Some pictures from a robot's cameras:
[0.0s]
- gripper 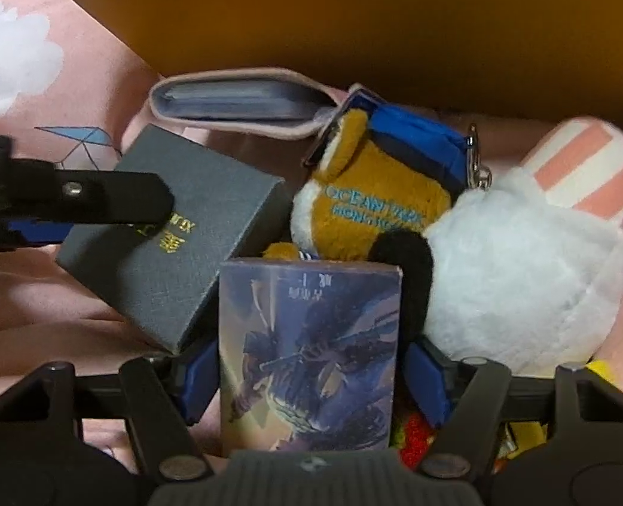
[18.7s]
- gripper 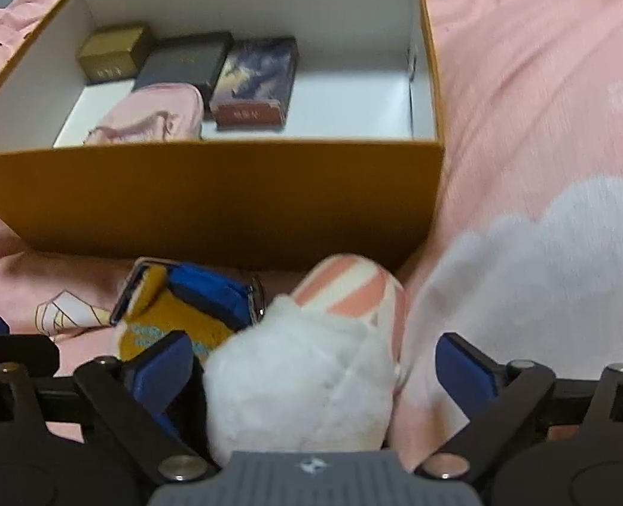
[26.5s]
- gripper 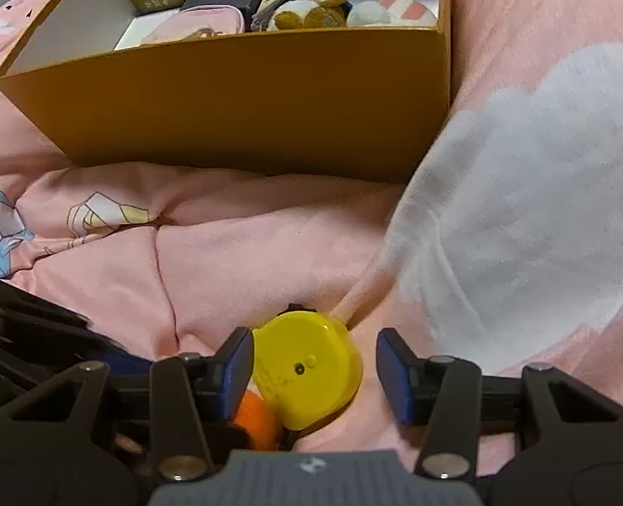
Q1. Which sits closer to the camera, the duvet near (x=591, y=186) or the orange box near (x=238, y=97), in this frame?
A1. The duvet.

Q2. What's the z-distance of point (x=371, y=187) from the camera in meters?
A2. About 0.244 m.

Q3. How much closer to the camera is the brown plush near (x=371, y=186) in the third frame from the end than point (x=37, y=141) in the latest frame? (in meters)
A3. 0.148 m.

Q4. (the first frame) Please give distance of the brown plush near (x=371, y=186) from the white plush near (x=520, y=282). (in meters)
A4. About 0.060 m.

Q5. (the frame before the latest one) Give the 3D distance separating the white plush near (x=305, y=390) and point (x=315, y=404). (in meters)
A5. About 0.006 m.

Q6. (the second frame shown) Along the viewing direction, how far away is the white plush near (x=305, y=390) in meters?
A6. About 0.164 m.

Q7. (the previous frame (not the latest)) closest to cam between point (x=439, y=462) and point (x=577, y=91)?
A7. Point (x=439, y=462).

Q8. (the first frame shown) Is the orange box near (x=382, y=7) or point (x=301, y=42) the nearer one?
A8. The orange box near (x=382, y=7).

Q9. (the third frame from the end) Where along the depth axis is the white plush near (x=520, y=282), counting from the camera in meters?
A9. About 0.122 m.

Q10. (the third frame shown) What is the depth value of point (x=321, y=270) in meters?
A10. About 0.217 m.

